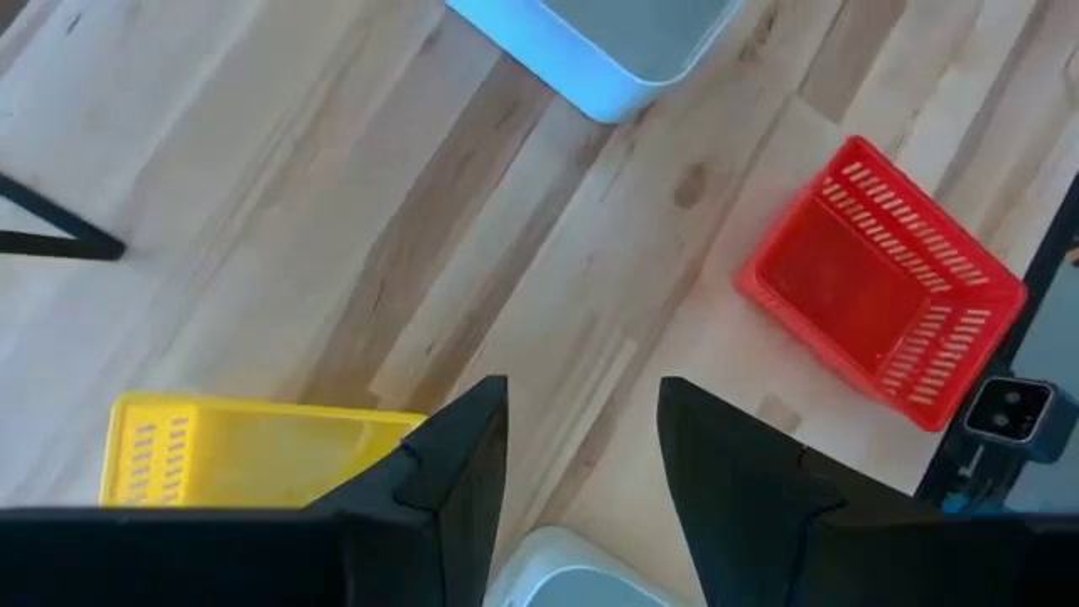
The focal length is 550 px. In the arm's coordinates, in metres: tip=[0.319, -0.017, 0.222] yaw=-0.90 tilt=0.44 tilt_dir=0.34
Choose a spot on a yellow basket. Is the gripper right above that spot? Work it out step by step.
Yellow basket: pixel (236, 456)
Going straight down, the gripper lands at: (504, 364)
Gap right in the picture ≈ -0.158 m
Gap up in the picture ≈ -0.052 m
Picture right, in the arm's axes = (cos(yaw), sin(yaw)) = (cos(-0.90), sin(-0.90)) = (0.622, -0.783)
Picture up, in the arm's axes = (-sin(yaw), cos(yaw)) = (0.783, 0.622)
Move = gap right × picture right + gap up × picture up = -0.158 × (0.622, -0.783) + (-0.052) × (0.783, 0.622) = (-0.139, 0.091) m
Goal = tip + move = (0.319, -0.017) + (-0.139, 0.091) = (0.180, 0.074) m
Length of the move = √((-0.139)² + 0.091²) = 0.166 m
Lined up (within 0.02 m)? 0.166 ≥ 0.02, so no
